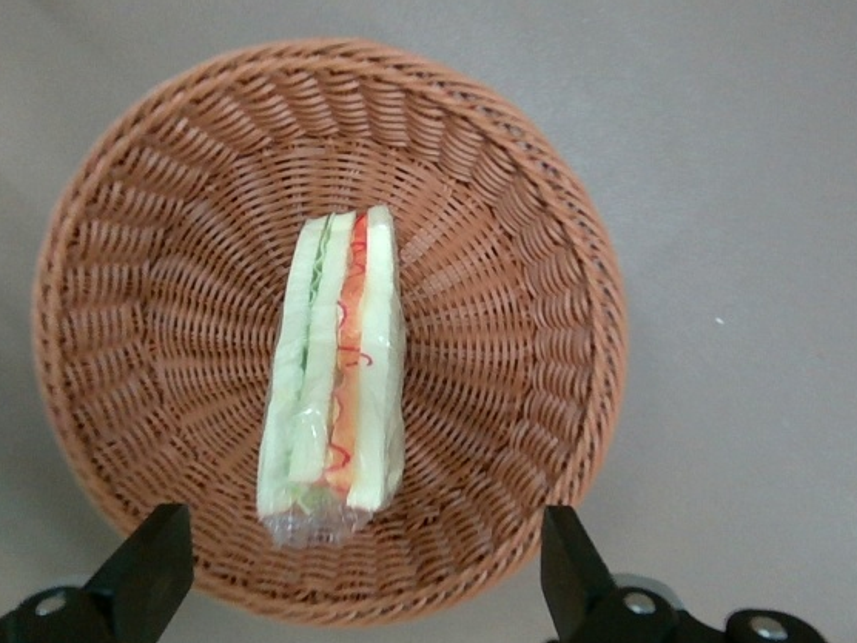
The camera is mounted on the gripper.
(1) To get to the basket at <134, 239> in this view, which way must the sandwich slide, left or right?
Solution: Left
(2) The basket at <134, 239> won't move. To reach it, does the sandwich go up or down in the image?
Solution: Up
